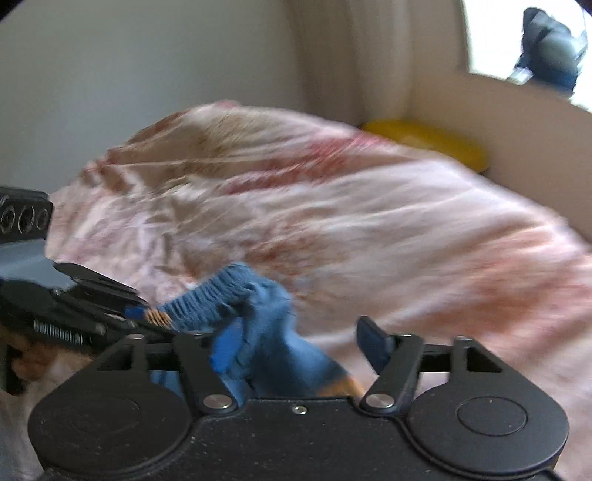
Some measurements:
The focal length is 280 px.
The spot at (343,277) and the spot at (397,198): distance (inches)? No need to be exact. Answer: Roughly 4 inches
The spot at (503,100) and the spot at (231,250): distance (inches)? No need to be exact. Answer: Roughly 55 inches
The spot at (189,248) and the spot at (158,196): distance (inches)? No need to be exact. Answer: Roughly 7 inches
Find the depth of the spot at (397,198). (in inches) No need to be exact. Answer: Roughly 9 inches
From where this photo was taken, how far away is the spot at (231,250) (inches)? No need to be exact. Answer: Roughly 10 inches
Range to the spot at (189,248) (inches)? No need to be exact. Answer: Roughly 11 inches
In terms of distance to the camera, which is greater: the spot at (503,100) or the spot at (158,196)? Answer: The spot at (503,100)
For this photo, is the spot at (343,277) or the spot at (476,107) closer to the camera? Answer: The spot at (343,277)
